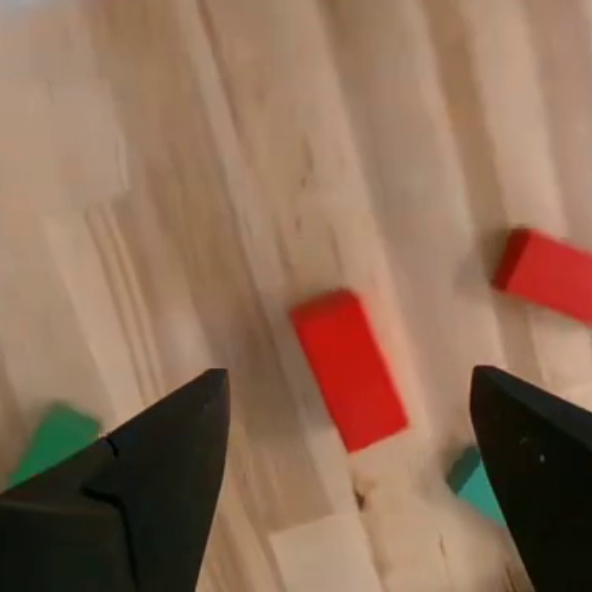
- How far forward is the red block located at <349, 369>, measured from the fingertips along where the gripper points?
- 100 mm
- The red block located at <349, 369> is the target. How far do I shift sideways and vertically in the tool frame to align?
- 7 mm to the right and 49 mm down
